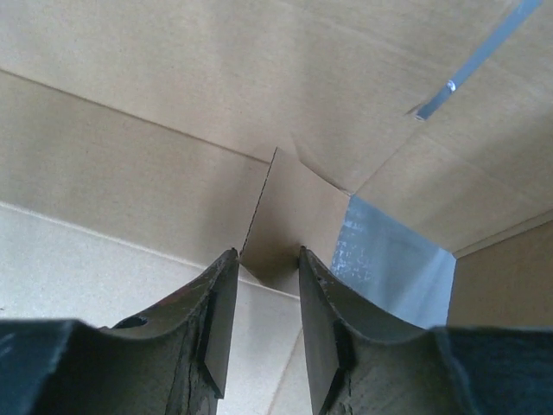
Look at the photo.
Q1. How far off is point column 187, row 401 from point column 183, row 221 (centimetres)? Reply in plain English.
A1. Between point column 183, row 221 and point column 187, row 401, the distance is 11.1 cm.

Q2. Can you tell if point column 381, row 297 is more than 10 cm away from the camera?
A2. yes

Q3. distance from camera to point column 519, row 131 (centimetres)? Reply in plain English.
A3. In this image, the depth of point column 519, row 131 is roughly 10.7 cm.

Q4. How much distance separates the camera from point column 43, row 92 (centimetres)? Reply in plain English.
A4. Point column 43, row 92 appears at a camera distance of 15.8 cm.

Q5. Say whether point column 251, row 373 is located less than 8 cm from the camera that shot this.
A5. no

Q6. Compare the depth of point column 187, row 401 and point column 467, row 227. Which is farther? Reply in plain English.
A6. Looking at point column 187, row 401 and point column 467, row 227, the one further back is point column 467, row 227.

